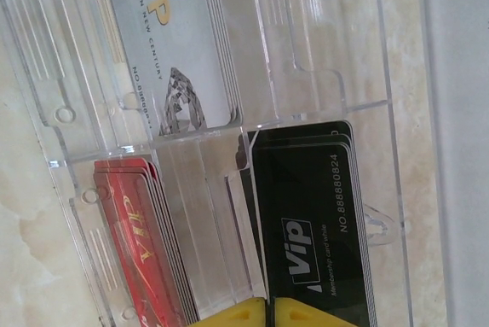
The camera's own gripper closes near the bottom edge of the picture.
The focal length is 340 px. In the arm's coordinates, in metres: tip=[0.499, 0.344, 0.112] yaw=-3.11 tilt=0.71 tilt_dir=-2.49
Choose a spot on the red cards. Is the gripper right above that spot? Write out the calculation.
Red cards: at (137, 236)
Where the gripper would land: (160, 248)
Gap right in the image: about -0.020 m
Gap up in the image: about 0.014 m
Image right, in the arm's axes = (cos(yaw), sin(yaw)) = (cos(-3.11), sin(-3.11)) = (-1.000, -0.032)
Image up, in the arm's axes = (-sin(yaw), cos(yaw)) = (0.032, -1.000)
Move = gap right * image right + gap up * image up = -0.020 * (-1.000, -0.032) + 0.014 * (0.032, -1.000) = (0.020, -0.013) m
Target = tip + move = (0.499, 0.344) + (0.020, -0.013) = (0.519, 0.331) m
Distance to move = sqrt(0.020^2 + (-0.013)^2) = 0.024 m
Lined up (within 0.02 m)? 0.024 >= 0.02, so no
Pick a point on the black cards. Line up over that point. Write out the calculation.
Black cards: at (312, 219)
Where the gripper would land: (160, 248)
Gap right in the image: about 0.028 m
Gap up in the image: about 0.022 m
Image right, in the arm's axes = (cos(yaw), sin(yaw)) = (cos(-3.11), sin(-3.11)) = (-1.000, -0.032)
Image up, in the arm's axes = (-sin(yaw), cos(yaw)) = (0.032, -1.000)
Move = gap right * image right + gap up * image up = 0.028 * (-1.000, -0.032) + 0.022 * (0.032, -1.000) = (-0.027, -0.023) m
Target = tip + move = (0.499, 0.344) + (-0.027, -0.023) = (0.472, 0.321) m
Distance to move = sqrt((-0.027)^2 + (-0.023)^2) = 0.035 m
Already lined up (within 0.02 m)? 0.035 >= 0.02, so no
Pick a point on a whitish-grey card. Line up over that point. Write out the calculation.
Whitish-grey card: at (167, 57)
Where the gripper would land: (160, 248)
Gap right in the image: about -0.013 m (measured parallel to the ground, though from here the point appears right of the landing spot)
Gap up in the image: about 0.079 m
Image right, in the arm's axes = (cos(yaw), sin(yaw)) = (cos(-3.11), sin(-3.11)) = (-1.000, -0.032)
Image up, in the arm's axes = (-sin(yaw), cos(yaw)) = (0.032, -1.000)
Move = gap right * image right + gap up * image up = -0.013 * (-1.000, -0.032) + 0.079 * (0.032, -1.000) = (0.016, -0.079) m
Target = tip + move = (0.499, 0.344) + (0.016, -0.079) = (0.515, 0.265) m
Distance to move = sqrt(0.016^2 + (-0.079)^2) = 0.081 m
Already lined up (within 0.02 m)? 0.081 >= 0.02, so no
